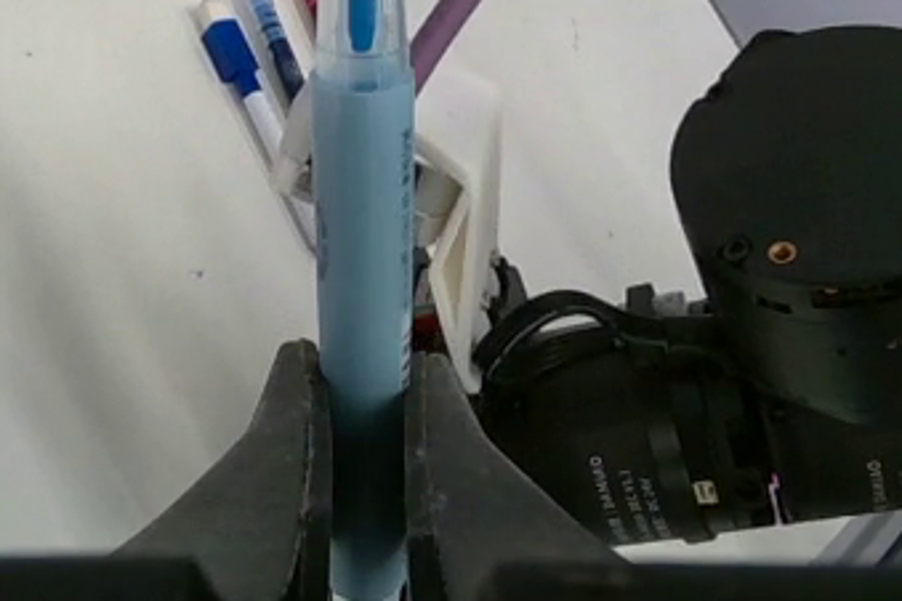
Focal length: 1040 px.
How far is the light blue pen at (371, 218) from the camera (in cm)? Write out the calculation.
Physical size ~ 1.0 cm
Edge pixels: (317, 218), (411, 218)
Size in the image = 411 - 317 = 94 px
Depth = focal length * physical size / size in the image = 1040 * 1.0 / 94 = 11.1 cm
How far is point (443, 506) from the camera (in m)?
0.091
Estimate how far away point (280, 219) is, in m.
0.401
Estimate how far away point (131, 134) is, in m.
0.377
